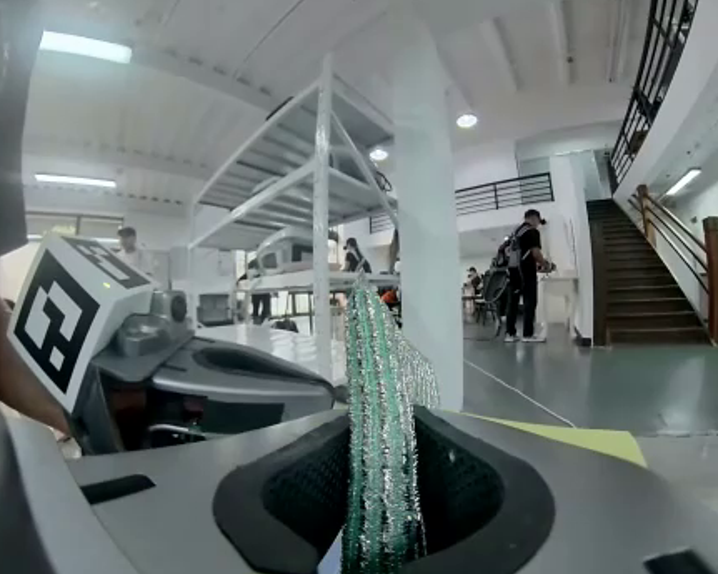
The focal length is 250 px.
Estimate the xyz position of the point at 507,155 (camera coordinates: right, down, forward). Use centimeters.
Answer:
(376.7, -345.8, 540.4)

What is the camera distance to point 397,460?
0.228 ft

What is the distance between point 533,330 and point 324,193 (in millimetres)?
3016

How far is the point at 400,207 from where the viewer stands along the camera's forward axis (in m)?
1.176

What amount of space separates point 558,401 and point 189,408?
5.597 ft

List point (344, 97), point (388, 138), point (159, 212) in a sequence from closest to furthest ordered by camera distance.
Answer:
point (344, 97), point (388, 138), point (159, 212)

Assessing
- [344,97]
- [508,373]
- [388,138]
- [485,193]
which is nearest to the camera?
[344,97]

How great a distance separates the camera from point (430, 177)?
1110 millimetres

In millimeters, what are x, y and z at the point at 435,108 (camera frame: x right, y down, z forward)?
(385, -952, 1130)

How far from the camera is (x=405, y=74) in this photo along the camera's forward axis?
1176 millimetres

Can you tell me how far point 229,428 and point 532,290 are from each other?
3.285m

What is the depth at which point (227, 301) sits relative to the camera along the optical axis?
5240mm

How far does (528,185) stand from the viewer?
518.0 cm

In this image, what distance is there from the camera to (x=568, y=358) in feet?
5.804

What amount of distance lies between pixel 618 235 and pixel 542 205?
232.6 cm

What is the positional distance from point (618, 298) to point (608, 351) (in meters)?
0.935

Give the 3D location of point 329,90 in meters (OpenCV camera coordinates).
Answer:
(-0.143, -0.815, 0.895)

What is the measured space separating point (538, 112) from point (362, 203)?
6.305 metres

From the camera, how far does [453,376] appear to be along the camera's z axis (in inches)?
45.43

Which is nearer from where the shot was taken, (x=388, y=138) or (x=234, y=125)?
(x=388, y=138)

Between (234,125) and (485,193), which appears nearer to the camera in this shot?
(234,125)

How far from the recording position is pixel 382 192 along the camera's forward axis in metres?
1.186

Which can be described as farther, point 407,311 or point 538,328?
point 538,328
